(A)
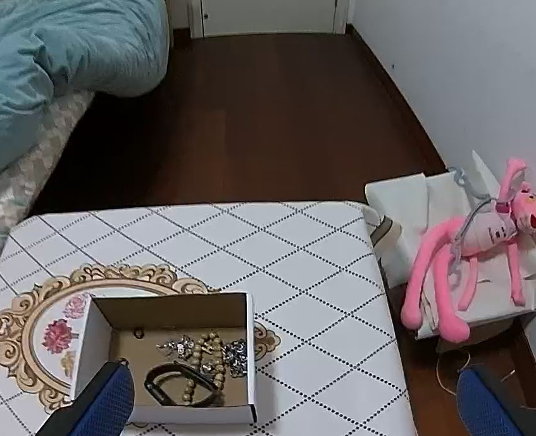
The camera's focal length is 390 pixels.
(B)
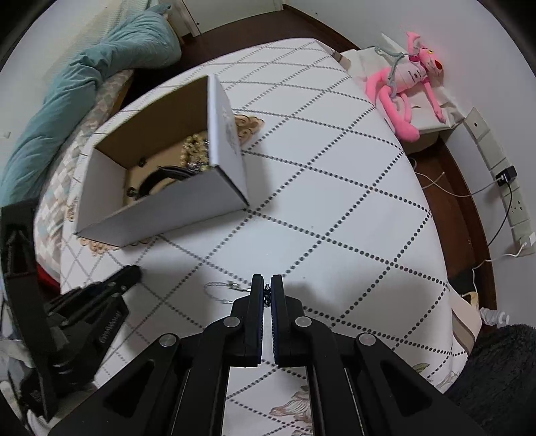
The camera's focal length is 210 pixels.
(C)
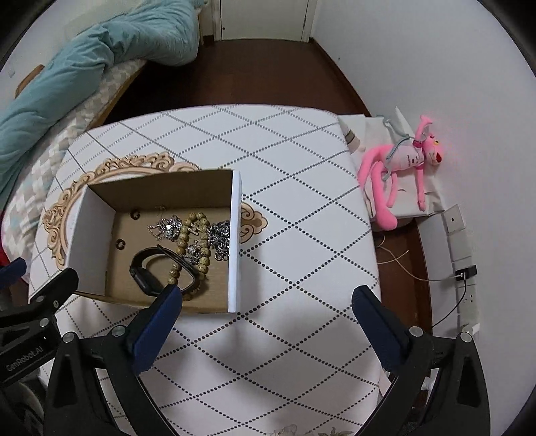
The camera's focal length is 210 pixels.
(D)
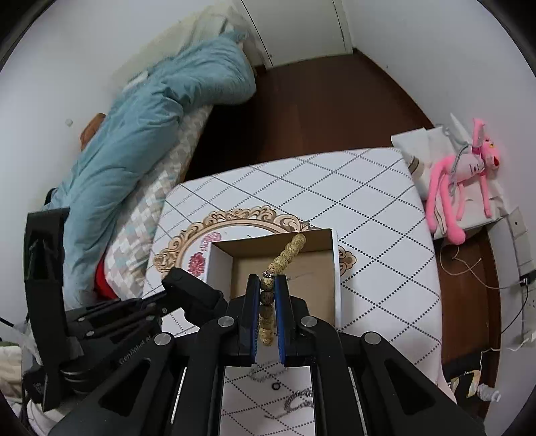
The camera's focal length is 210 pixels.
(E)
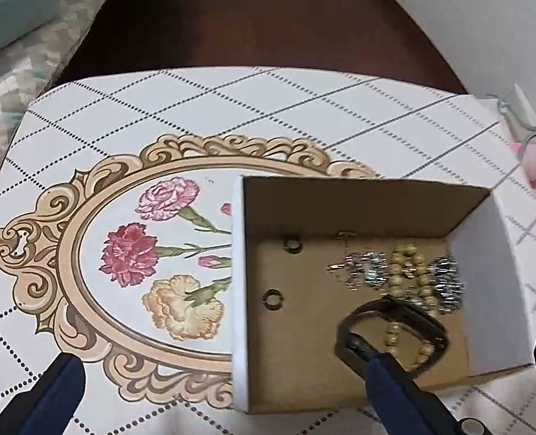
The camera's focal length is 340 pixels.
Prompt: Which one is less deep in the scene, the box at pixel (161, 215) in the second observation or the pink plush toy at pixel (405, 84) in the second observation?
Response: the box

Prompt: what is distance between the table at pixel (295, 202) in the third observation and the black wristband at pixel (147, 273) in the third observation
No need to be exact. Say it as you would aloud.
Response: nineteen centimetres

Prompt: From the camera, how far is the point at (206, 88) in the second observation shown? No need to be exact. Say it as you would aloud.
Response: seventeen centimetres

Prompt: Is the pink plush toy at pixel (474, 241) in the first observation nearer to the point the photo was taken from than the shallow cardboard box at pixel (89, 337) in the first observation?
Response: no

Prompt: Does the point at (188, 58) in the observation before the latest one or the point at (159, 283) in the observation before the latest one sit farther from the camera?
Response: the point at (188, 58) in the observation before the latest one

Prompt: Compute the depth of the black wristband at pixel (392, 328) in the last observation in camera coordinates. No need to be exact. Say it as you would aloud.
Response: twenty-one centimetres

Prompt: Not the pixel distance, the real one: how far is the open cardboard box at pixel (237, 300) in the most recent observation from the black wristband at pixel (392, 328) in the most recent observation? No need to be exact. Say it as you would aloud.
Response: twelve centimetres

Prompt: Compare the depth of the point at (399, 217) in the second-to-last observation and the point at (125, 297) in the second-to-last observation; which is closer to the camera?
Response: the point at (399, 217) in the second-to-last observation

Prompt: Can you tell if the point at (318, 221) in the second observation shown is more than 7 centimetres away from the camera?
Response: yes

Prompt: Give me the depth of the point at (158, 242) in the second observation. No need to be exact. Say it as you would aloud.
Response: twenty centimetres

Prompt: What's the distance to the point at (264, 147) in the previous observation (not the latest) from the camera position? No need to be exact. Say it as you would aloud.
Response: one hundred eleven centimetres

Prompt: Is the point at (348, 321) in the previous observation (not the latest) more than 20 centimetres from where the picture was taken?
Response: yes

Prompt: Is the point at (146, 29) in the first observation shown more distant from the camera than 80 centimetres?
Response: yes

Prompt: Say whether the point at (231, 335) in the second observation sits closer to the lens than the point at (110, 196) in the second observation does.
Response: yes

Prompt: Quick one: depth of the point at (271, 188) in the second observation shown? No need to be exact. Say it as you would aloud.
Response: eighteen centimetres

